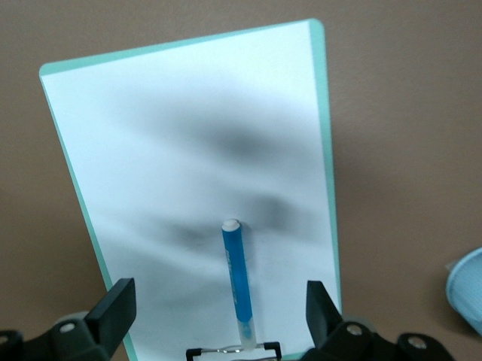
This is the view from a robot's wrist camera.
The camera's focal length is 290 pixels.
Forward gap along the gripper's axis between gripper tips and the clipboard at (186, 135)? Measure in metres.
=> Looks like 0.086 metres.
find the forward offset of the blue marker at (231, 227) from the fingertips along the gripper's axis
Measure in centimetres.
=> 8.5 centimetres along the approach axis.
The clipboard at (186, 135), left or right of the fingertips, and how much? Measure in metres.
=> About 0.035 metres left.
